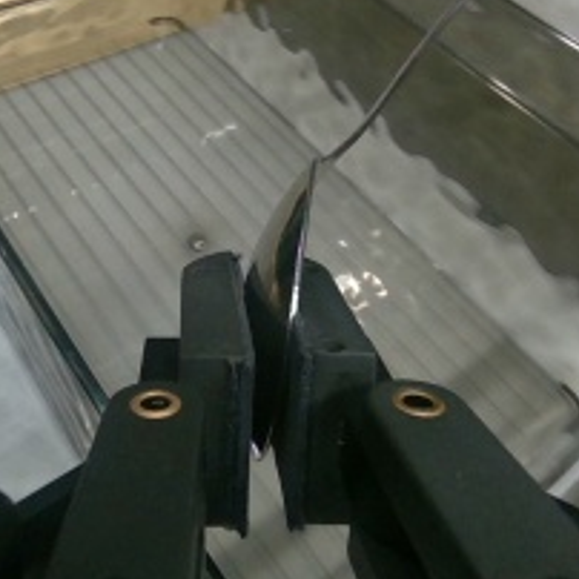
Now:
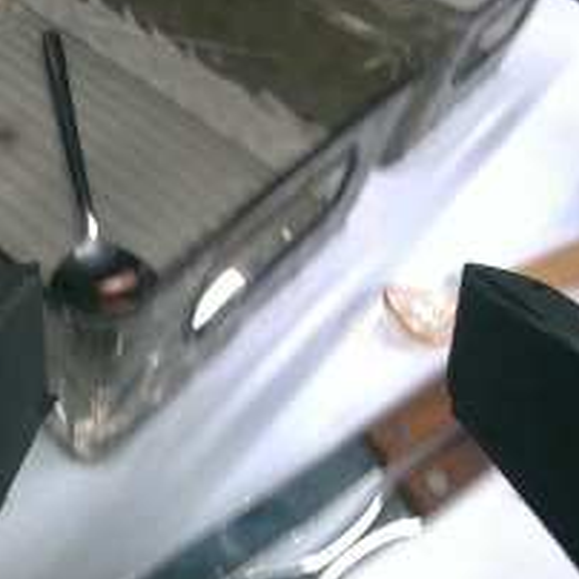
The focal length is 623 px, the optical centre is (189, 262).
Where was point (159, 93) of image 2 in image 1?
[371, 202]
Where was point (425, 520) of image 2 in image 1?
out of view
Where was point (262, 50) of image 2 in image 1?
[525, 202]
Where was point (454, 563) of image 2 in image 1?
out of view
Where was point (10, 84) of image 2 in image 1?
[206, 171]
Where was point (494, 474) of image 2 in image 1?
out of view
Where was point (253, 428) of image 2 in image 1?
out of view
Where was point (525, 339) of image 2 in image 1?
on the gripper
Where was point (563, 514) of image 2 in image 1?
on the gripper
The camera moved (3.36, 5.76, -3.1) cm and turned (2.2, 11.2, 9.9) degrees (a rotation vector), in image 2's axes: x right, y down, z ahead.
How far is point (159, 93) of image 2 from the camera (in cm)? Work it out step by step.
Same point in image 1: (371, 202)
Lens distortion: small
Without the rotation = (371, 202) rotated by (-2.2, -11.2, -9.9) degrees = (234, 209)
Parallax in y = 209 - 93 = 116 px
Pixels from centre = 209 - 262 = -53 px
Depth = (focal length * move down - pixels from centre * move ahead) / parallax = (623 * 5.76 - (-53) * (-3.1)) / 116 = (3588.48 - 164.3) / 116 = 3424.18 / 116 = 29.5 cm
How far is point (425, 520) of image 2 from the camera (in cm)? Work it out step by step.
Same point in image 1: out of view, so can't triangulate
Estimated depth ~ 18.3 cm
